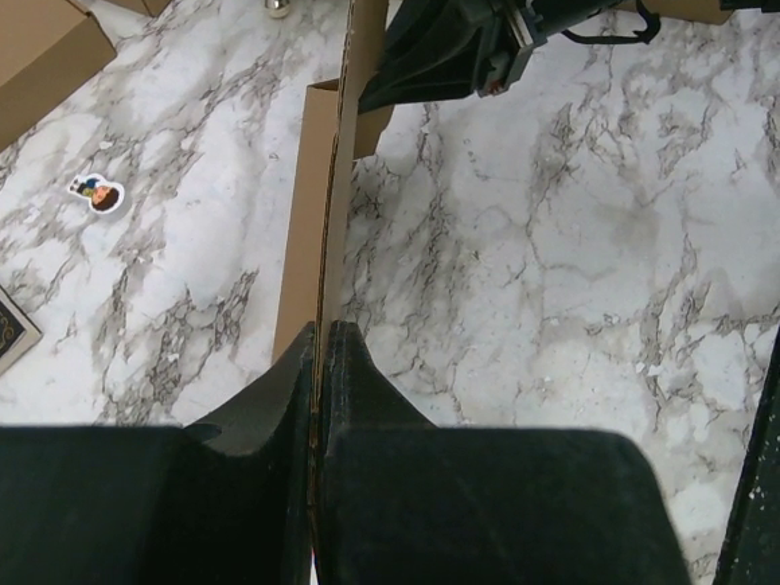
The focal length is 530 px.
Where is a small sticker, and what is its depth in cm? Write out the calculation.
Pixel: (105, 195)
Endpoints: (90, 206), (104, 177)
Size in pixels = √((104 - 90)² + (206 - 177)²) = 32 px
Real size ≈ 2.7 cm
Depth = focal length · real size / size in pixels = 530 · 2.7 / 32 = 44.7 cm
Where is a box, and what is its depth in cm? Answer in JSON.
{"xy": [7, 61], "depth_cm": 43.5}
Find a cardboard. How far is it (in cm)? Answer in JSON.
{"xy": [697, 6], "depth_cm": 47.0}
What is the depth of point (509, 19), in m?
0.244
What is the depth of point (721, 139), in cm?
44.6
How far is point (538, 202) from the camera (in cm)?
43.2
